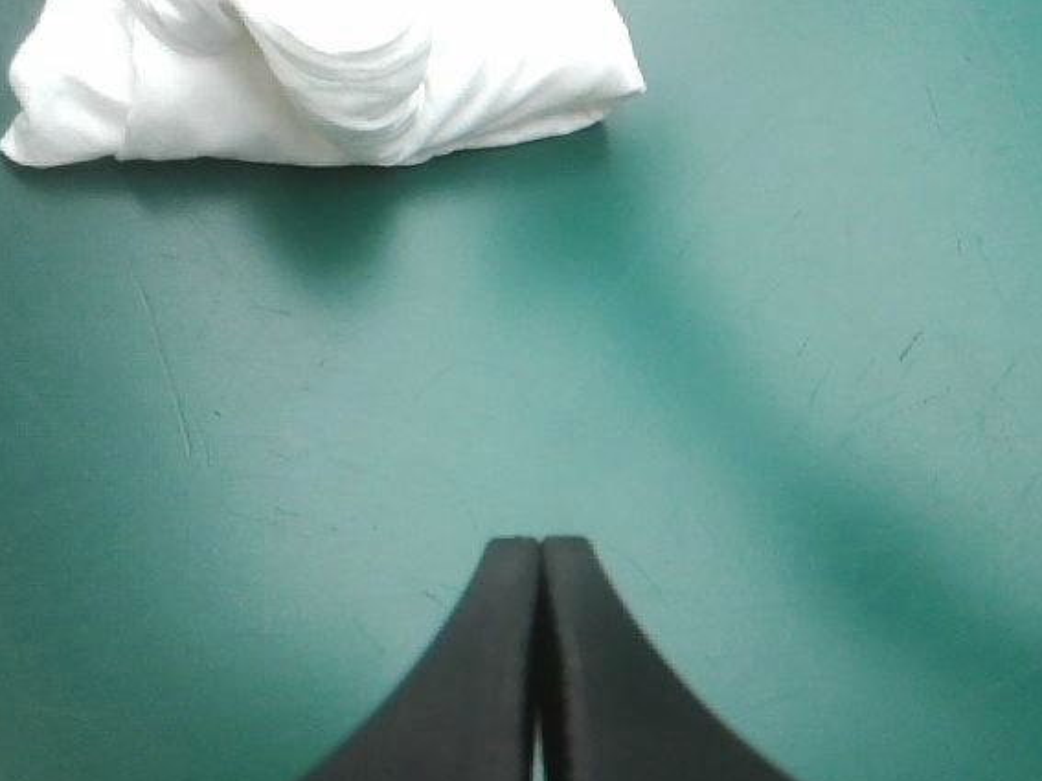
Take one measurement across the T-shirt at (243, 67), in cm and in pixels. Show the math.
Physical span ~ 23.9 cm
Opposite edges: (10, 67), (638, 67)
Span in pixels = 638 - 10 = 628 px
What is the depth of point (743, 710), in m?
0.340
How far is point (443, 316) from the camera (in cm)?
36.2
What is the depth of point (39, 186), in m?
0.341
